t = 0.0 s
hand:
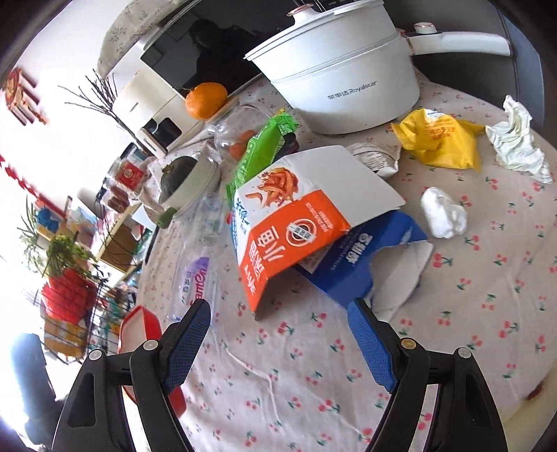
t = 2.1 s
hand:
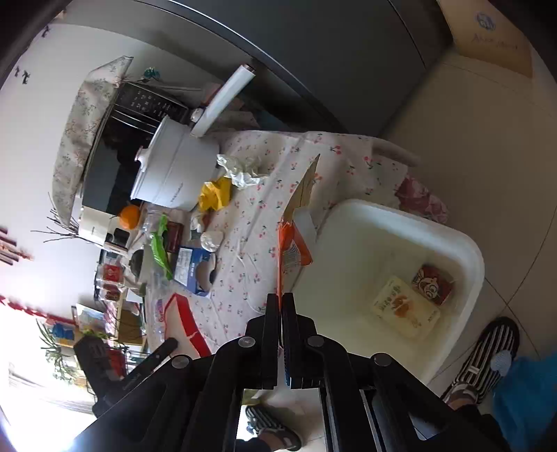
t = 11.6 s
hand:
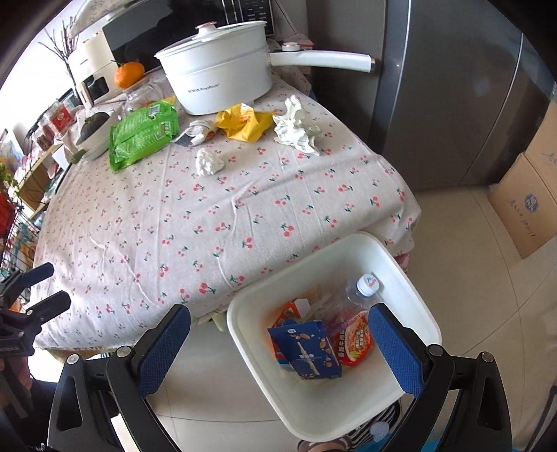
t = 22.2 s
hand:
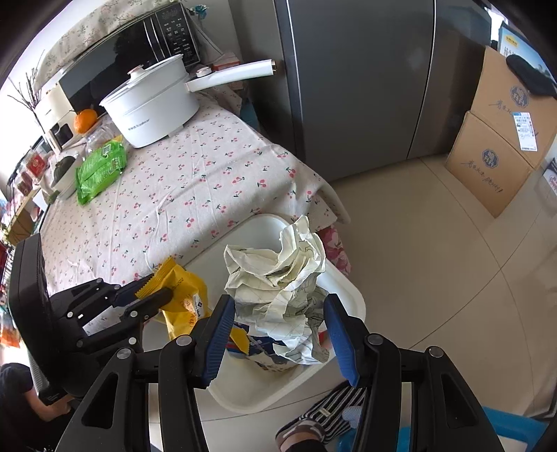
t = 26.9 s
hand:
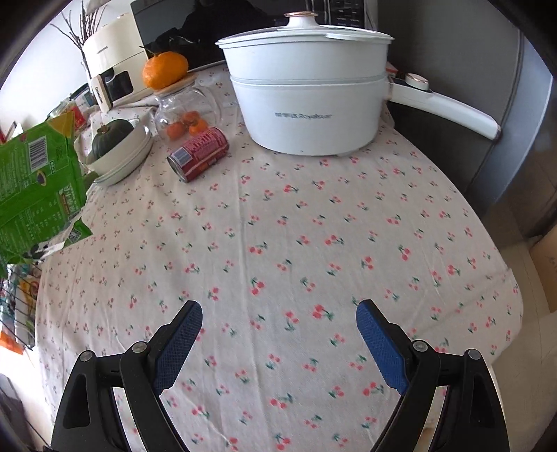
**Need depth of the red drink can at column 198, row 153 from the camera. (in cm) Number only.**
26.4

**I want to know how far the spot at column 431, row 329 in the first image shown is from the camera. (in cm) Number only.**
11.9

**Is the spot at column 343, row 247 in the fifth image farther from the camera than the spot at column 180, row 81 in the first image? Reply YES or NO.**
NO

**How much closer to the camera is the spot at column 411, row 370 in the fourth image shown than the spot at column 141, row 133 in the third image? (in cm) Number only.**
26.4

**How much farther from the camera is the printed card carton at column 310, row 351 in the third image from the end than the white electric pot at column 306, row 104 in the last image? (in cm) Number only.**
15.4

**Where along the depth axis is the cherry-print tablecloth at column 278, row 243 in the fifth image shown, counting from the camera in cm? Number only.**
21.9

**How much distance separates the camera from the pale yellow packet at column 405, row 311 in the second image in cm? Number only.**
38.5

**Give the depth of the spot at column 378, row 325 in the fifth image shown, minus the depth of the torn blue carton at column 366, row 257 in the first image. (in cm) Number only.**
-7.1

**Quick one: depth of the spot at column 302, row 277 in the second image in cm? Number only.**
28.9

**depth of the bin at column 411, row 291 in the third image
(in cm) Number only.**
23.1

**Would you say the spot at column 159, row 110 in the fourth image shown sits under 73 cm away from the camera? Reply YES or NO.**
YES

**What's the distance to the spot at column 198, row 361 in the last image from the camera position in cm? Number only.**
16.7

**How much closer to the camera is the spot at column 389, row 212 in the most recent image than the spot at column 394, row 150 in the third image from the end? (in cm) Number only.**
18.4

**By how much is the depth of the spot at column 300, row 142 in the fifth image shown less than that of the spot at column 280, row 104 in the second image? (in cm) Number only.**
33.2

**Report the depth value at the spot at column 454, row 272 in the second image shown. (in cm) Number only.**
26.7

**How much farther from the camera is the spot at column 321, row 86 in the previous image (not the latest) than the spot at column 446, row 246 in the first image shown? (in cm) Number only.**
21.3

